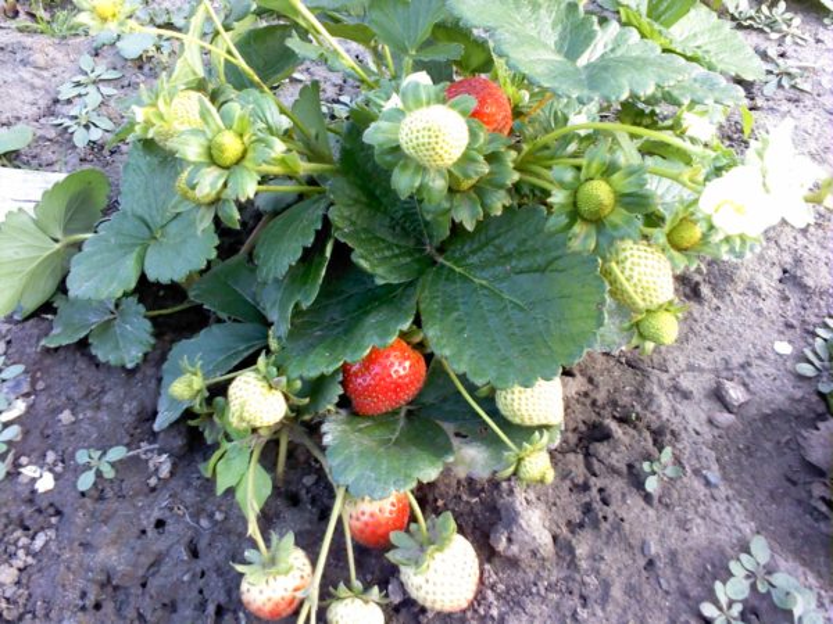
The estimated width of the green unripe strawberry at (639,276) is 2.5 centimeters.
The estimated width of the green leaf at (511,301) is 6.6 centimeters.
A grasp on the plant stalk at (478,406) requires a jaw opening of about 0.2 centimeters.
For the unripe white strawberry at (444,577), the width is 2.7 centimeters.
